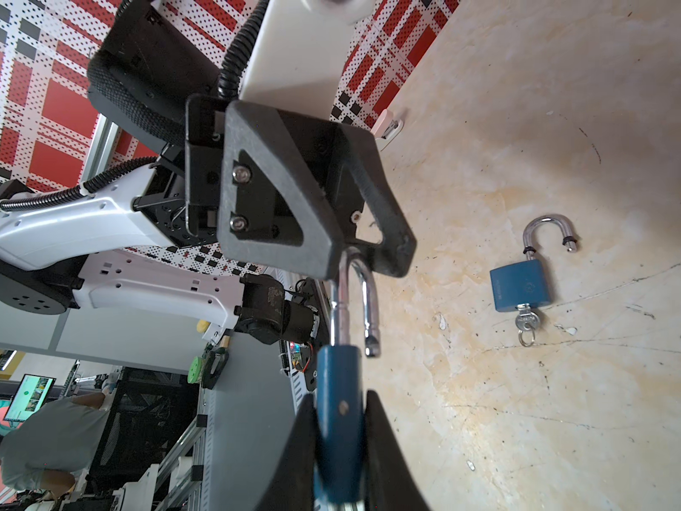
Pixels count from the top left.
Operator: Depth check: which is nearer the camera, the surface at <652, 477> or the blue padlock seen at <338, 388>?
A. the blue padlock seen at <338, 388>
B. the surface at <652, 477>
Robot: A.
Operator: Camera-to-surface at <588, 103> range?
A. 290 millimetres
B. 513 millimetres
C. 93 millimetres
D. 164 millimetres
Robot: A.
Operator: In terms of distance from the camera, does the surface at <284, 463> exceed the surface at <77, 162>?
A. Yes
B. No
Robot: B.
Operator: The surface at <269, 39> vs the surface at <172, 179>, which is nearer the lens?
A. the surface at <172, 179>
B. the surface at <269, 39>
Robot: B.
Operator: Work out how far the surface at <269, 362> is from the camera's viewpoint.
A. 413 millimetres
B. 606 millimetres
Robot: B.
